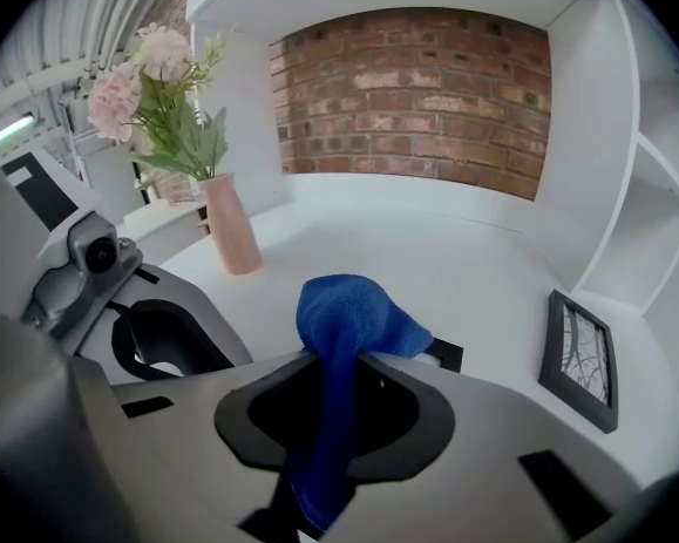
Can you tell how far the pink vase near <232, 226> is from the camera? 0.197 metres
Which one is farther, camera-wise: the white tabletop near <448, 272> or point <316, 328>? the white tabletop near <448, 272>
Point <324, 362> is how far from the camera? 0.097 metres
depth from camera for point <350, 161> 0.474 metres
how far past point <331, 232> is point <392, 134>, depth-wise 0.061 metres
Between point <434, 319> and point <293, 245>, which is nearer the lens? point <434, 319>
